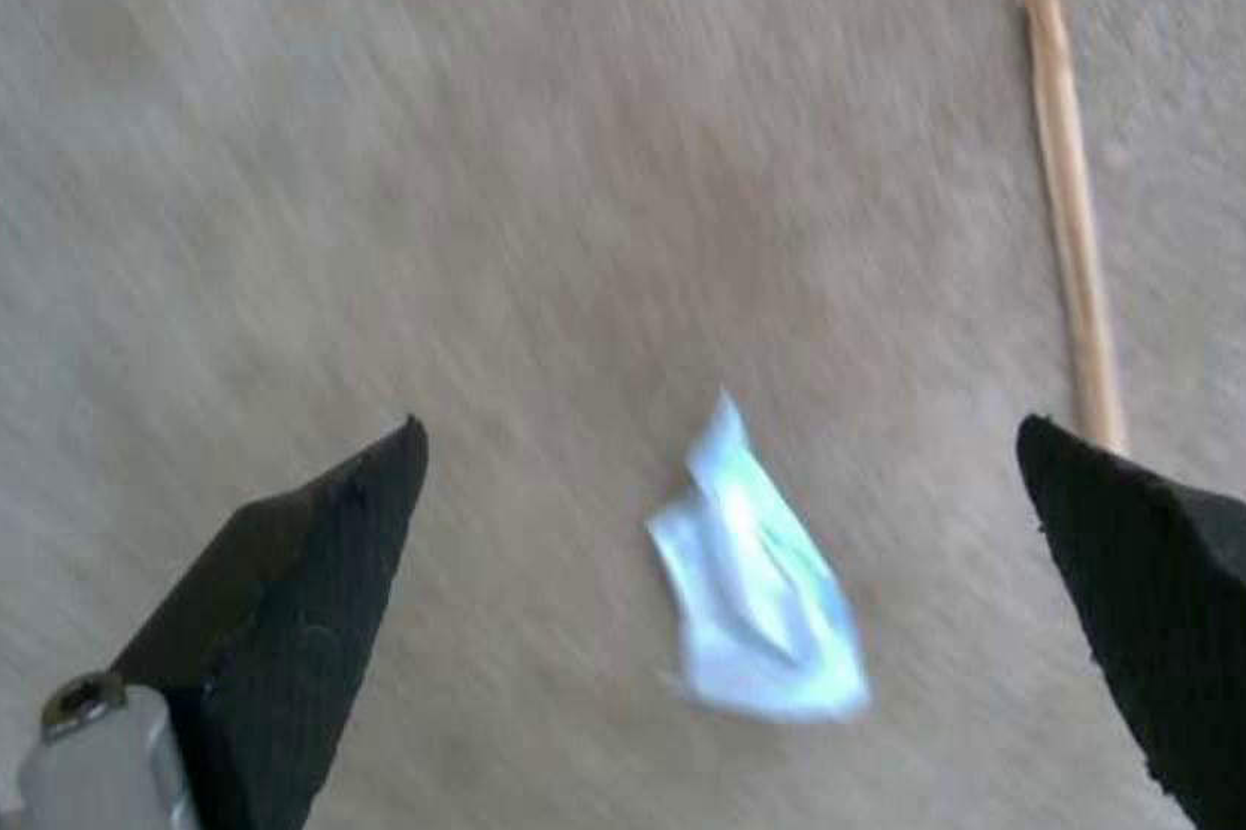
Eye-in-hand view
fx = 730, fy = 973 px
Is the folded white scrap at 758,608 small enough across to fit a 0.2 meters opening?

yes

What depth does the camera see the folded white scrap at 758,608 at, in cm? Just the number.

31.6

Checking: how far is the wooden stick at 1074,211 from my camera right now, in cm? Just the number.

33.3

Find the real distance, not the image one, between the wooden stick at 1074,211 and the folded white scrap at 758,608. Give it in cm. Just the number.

20.1

